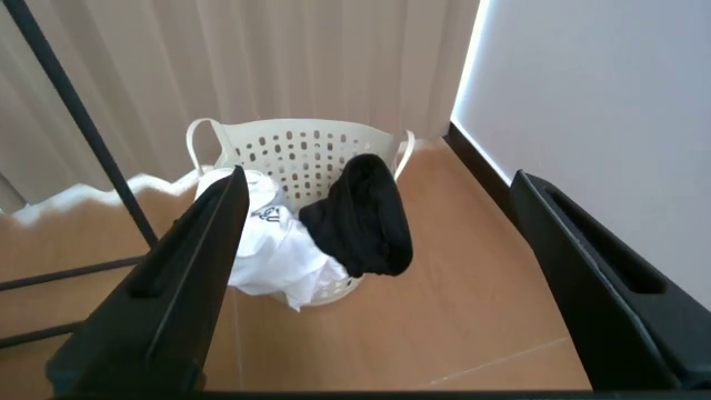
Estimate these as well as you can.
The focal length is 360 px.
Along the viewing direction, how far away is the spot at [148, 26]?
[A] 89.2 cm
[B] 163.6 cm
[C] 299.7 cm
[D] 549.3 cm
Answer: A
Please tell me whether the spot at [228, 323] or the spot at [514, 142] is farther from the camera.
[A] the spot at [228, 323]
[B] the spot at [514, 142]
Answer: B
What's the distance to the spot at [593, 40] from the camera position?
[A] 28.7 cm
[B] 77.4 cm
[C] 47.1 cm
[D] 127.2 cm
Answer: B
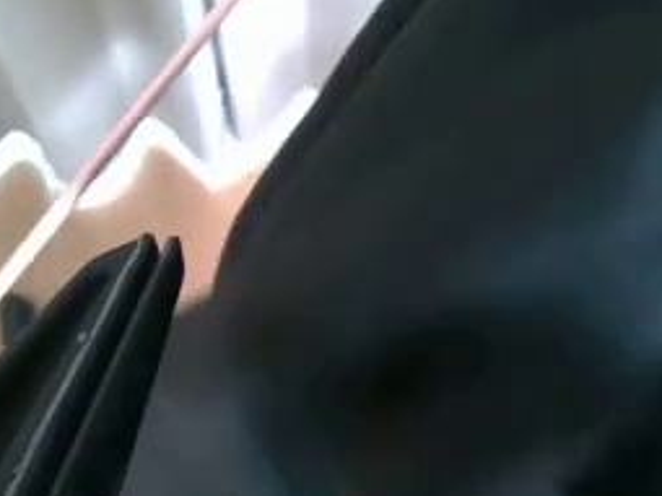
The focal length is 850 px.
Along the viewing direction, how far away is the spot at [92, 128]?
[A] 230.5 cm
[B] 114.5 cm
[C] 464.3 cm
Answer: B
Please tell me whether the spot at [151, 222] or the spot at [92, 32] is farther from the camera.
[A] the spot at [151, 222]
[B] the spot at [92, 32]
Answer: A
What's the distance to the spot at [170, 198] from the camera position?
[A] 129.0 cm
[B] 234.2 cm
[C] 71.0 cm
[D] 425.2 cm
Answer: A
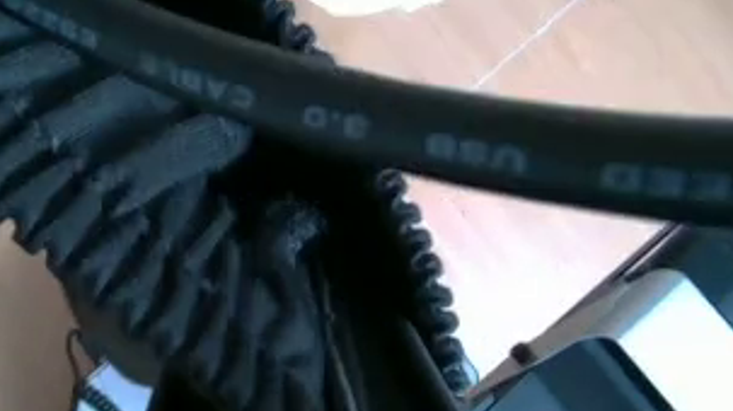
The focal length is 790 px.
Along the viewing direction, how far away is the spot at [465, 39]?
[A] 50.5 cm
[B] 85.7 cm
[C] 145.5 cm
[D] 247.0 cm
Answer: C
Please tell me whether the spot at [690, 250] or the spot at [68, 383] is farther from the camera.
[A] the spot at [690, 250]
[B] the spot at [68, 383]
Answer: B
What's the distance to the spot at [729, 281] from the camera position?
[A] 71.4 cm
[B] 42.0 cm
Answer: B
